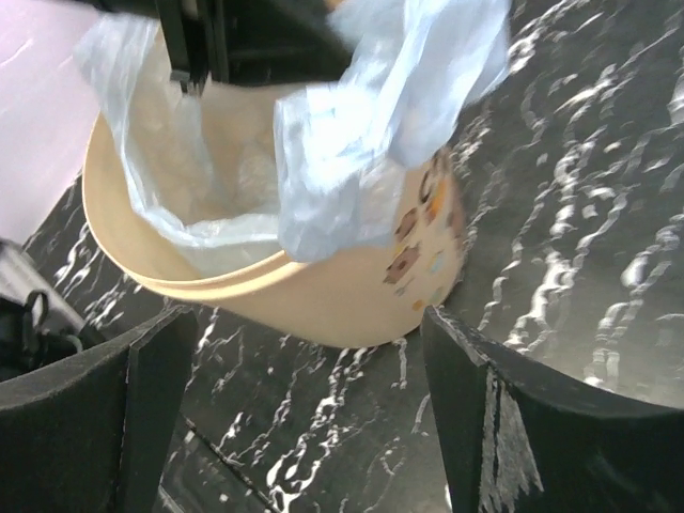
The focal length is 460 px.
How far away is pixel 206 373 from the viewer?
0.51 meters

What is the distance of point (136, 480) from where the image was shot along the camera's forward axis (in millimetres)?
100

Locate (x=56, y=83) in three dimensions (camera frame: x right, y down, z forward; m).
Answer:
(-0.453, -0.273, 0.717)

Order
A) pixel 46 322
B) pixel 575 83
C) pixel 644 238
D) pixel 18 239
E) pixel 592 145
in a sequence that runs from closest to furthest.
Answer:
pixel 644 238
pixel 592 145
pixel 575 83
pixel 46 322
pixel 18 239

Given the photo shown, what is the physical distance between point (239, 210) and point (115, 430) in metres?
0.33

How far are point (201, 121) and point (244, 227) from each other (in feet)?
0.53

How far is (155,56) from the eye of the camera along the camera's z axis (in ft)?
1.00

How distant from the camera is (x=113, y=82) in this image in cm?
30.1

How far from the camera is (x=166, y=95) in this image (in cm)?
32.6

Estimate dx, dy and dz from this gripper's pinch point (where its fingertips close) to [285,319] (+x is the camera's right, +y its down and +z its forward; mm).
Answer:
(-25, 21, 151)

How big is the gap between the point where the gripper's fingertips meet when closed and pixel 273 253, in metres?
0.09

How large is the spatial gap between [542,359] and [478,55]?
303mm

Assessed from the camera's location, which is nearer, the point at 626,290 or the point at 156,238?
the point at 156,238

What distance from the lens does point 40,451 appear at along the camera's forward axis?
0.217 ft

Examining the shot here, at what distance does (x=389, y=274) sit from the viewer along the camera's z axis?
294 mm

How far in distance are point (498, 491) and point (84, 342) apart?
62.4cm

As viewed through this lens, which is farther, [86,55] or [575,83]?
[575,83]

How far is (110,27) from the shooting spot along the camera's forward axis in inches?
12.24

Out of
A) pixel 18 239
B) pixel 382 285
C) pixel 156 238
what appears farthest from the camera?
pixel 18 239

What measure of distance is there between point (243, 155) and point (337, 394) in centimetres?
23.7

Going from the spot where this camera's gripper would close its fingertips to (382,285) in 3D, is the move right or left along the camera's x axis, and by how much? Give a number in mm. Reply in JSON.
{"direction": "right", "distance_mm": 37}

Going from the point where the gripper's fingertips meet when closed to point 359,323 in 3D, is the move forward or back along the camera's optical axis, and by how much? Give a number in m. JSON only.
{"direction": "forward", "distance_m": 0.195}

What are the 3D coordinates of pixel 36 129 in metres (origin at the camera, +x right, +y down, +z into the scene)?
(-0.489, -0.203, 0.724)

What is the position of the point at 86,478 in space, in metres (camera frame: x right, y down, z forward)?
(-0.045, 0.039, 0.079)

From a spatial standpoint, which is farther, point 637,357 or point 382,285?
point 637,357

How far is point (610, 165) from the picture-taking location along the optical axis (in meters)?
0.42

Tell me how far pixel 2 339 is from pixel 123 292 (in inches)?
6.14
